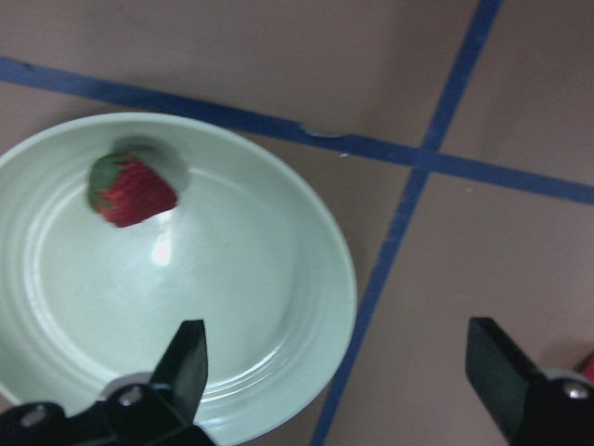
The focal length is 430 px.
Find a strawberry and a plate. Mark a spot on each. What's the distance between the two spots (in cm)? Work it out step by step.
Strawberry: at (126, 192), depth ~ 19.1 cm
Plate: at (248, 257), depth ~ 22.7 cm
Offset in the image plane ~ 5.8 cm
Depth offset = 22.7 - 19.1 = 3.6 cm
Straight-line distance = sqrt(offset in the image plane**2 + depth offset**2) = sqrt(5.8**2 + 3.6**2) = 6.8 cm
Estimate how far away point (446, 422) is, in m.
0.296
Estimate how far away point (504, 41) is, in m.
0.195
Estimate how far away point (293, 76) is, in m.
0.197
